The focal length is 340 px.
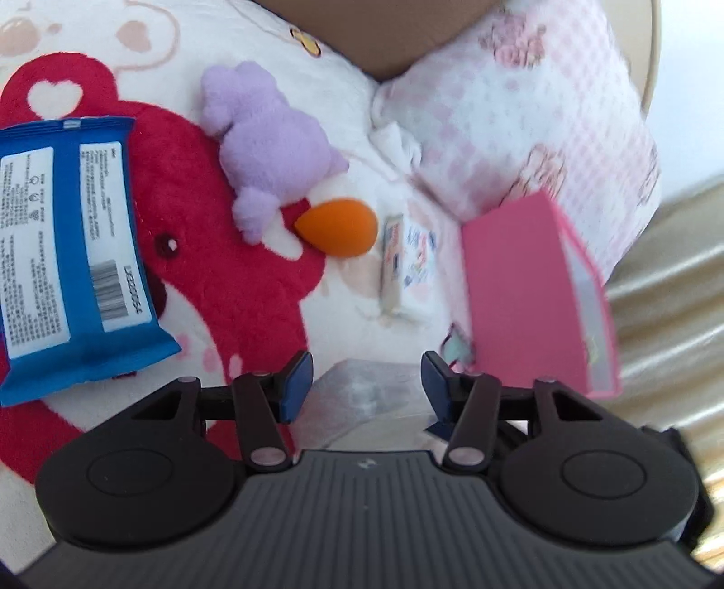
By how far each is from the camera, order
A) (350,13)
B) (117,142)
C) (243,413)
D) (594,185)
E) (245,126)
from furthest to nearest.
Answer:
(594,185) → (350,13) → (245,126) → (117,142) → (243,413)

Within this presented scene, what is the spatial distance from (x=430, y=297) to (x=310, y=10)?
0.962 feet

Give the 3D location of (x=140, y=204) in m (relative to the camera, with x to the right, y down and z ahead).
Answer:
(-0.113, -0.038, 0.139)

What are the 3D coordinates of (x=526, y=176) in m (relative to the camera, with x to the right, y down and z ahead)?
(0.186, -0.119, 0.349)

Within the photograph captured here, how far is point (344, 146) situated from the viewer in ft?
0.871

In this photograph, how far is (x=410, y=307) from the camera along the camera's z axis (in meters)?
0.244

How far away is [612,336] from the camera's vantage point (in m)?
0.423

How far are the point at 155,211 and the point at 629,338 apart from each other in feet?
3.247

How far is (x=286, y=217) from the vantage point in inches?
8.26

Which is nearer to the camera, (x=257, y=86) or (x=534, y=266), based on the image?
(x=257, y=86)

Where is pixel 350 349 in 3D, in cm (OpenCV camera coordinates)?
(-0.9, 4.5, 21.5)

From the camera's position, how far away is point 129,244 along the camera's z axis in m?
0.116

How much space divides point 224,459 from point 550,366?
0.264 metres

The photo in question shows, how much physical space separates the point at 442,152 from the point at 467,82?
0.081m

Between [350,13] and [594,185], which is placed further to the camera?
[594,185]

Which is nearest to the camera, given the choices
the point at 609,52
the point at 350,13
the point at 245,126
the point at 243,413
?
the point at 243,413

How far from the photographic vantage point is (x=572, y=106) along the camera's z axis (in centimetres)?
32.1

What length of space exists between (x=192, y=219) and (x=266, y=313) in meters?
0.065

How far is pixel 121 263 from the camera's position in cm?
11.1

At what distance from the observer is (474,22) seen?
27.6 centimetres

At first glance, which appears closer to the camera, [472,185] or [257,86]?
[257,86]

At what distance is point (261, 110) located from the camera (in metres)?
0.172

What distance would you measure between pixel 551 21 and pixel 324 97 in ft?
0.916
